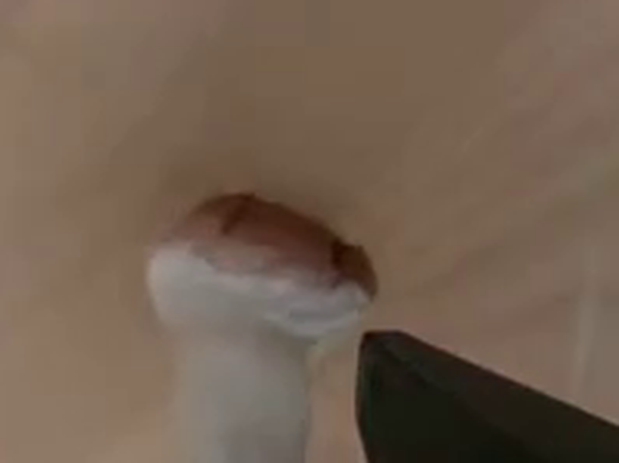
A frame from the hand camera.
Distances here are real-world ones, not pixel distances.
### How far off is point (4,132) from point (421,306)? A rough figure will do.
about 6 centimeters

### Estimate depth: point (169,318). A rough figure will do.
about 12 centimeters

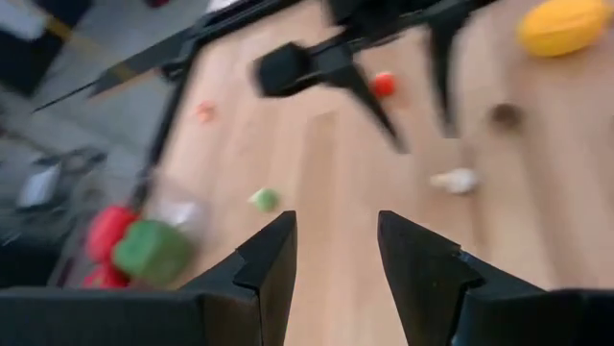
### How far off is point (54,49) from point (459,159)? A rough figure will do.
about 544 centimeters

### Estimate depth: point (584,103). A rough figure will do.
about 27 centimeters

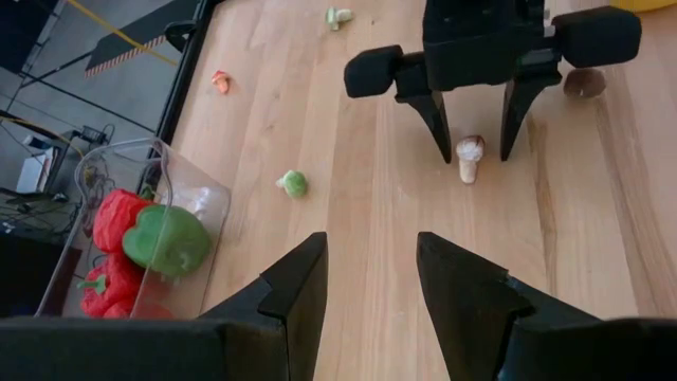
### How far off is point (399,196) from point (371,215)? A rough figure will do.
about 3 centimeters

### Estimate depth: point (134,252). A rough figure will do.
about 35 centimeters

